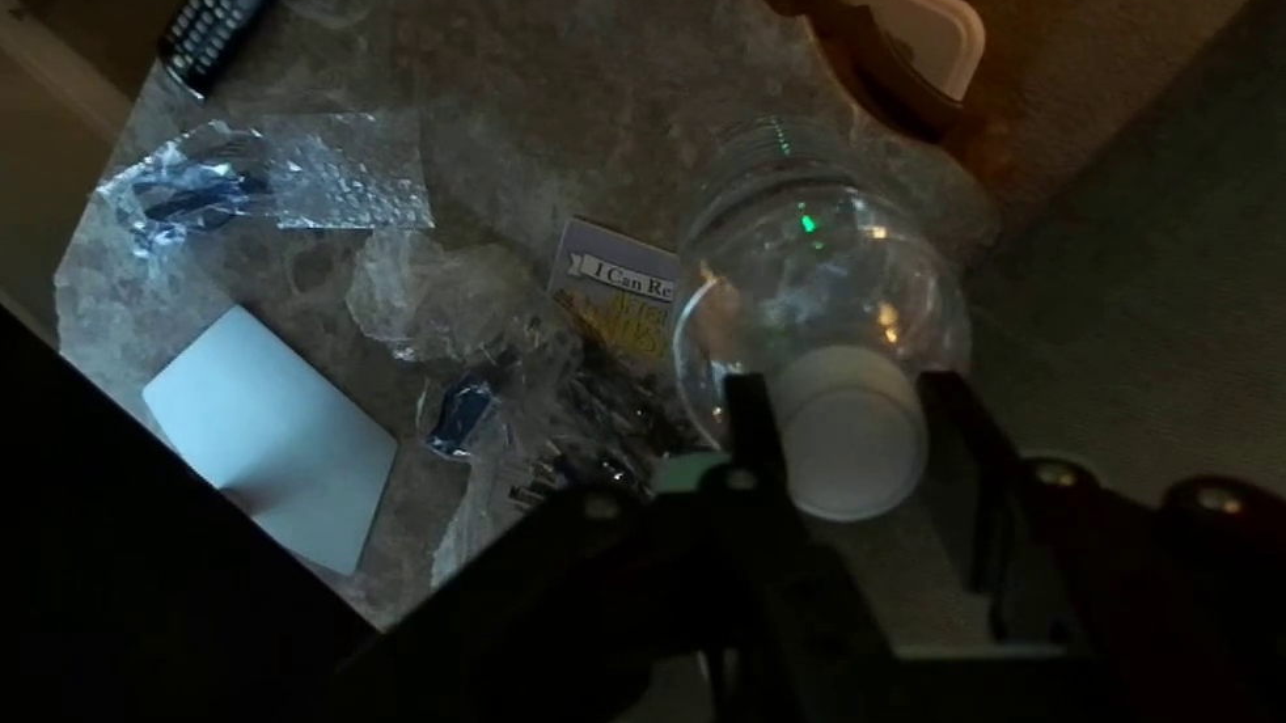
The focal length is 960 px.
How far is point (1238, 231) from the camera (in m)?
0.426
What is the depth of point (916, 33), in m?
0.953
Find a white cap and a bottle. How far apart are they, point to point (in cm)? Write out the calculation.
White cap: at (846, 401), depth ≈ 16.4 cm
Bottle: at (817, 286), depth ≈ 20.2 cm
Offset in the image plane ≈ 2.1 cm
Depth offset = 20.2 - 16.4 = 3.8 cm
Total distance = √(offset in the image plane² + depth offset²) = √(2.1² + 3.8²) = 4.3 cm
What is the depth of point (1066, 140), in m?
1.089
